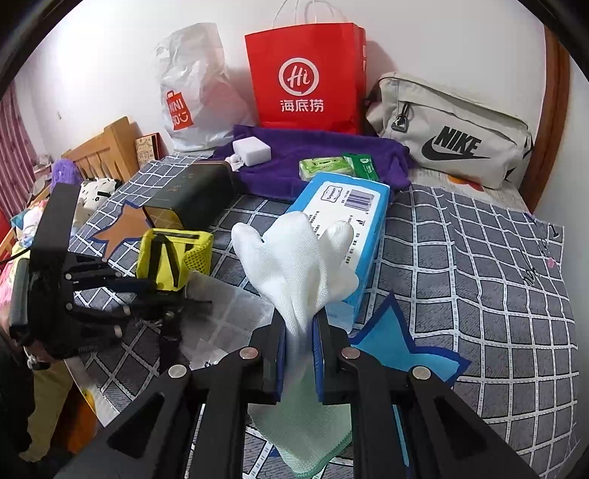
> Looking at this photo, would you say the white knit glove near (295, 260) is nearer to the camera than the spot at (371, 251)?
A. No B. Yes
B
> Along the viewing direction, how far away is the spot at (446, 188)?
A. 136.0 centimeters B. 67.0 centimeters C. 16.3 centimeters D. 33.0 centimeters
D
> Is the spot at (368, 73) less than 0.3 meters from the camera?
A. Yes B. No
B
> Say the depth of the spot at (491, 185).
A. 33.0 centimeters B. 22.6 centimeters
A
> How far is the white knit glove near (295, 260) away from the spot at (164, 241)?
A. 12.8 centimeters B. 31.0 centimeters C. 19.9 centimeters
C
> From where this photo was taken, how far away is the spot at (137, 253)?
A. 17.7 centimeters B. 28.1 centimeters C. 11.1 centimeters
B
